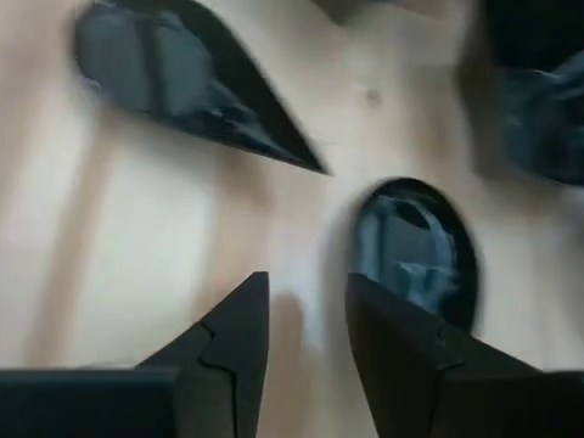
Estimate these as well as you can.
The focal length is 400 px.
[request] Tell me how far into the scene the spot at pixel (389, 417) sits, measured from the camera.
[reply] about 7.9 centimeters
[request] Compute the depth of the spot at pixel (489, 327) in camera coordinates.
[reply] about 15.5 centimeters
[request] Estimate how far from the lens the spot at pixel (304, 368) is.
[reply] about 13.3 centimeters
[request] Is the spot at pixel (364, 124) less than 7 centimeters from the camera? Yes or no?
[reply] no
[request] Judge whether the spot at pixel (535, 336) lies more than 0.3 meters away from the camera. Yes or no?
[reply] no
